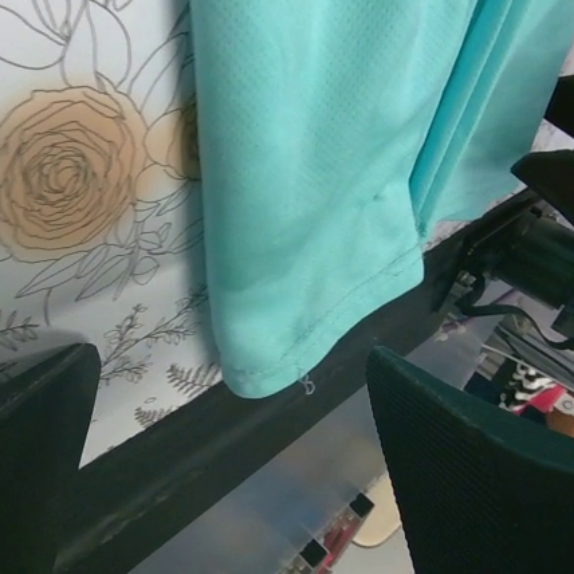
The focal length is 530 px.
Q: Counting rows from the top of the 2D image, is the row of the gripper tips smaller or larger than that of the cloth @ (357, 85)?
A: larger
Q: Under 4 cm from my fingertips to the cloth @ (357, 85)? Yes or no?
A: no
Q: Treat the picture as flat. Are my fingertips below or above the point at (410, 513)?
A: above
